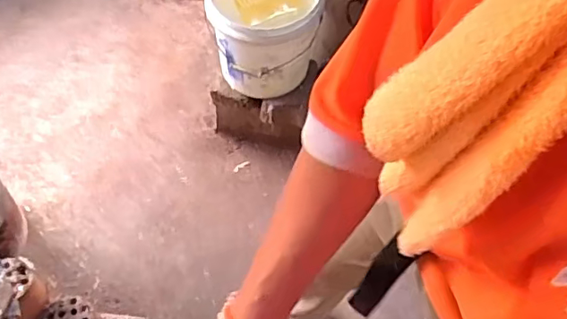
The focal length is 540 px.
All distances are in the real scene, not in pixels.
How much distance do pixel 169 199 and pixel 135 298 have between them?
0.935 feet

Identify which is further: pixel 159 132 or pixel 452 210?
pixel 159 132

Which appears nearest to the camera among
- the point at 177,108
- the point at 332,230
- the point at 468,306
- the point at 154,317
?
the point at 468,306

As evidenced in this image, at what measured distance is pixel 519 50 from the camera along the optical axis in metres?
0.200

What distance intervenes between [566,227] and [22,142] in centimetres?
153.4

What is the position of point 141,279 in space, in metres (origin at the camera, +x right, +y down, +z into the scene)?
(-0.365, 0.306, 1.360)

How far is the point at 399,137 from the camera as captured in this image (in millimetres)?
252

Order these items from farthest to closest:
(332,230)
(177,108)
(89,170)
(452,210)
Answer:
(177,108) → (89,170) → (332,230) → (452,210)

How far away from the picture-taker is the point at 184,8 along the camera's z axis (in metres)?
1.837

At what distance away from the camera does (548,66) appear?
207 mm

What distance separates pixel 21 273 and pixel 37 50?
98.3cm

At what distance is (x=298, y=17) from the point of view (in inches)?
46.54

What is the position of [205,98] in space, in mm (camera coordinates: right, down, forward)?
(-242, -190, 1652)

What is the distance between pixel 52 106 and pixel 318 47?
810 mm

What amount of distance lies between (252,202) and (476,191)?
4.128 ft

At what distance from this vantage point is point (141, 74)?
1695mm

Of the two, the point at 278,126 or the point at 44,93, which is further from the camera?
the point at 44,93

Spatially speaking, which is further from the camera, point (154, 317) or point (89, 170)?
point (89, 170)

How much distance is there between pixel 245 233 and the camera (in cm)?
145.2

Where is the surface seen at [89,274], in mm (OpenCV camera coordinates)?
(-494, 293, 1338)

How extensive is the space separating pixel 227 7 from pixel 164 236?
2.021 ft

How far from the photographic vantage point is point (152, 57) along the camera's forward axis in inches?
68.19

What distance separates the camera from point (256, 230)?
1449 mm
